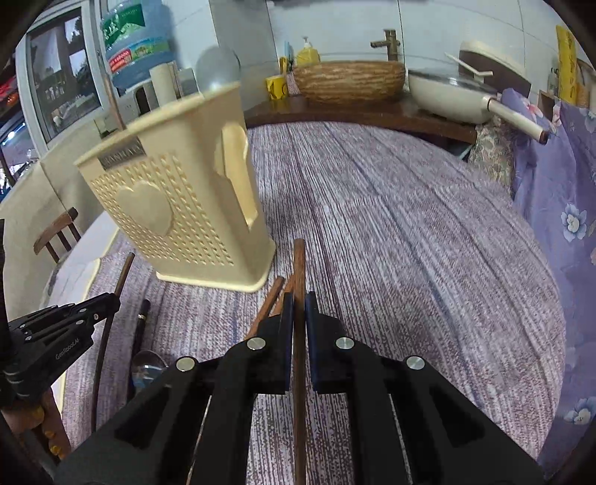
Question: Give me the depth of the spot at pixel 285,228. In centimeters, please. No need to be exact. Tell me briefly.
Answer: The camera is 24 cm from the spot at pixel 285,228.

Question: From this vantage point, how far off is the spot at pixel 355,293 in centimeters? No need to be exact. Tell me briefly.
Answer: About 18 cm.

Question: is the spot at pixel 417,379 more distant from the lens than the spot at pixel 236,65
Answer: no

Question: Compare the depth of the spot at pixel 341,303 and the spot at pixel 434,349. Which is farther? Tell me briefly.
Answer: The spot at pixel 341,303 sits farther back.

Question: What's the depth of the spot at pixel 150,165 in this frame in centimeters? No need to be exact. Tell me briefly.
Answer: I'd estimate 11 cm.

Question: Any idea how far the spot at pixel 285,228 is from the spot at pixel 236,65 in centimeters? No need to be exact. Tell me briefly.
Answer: It's about 80 cm.

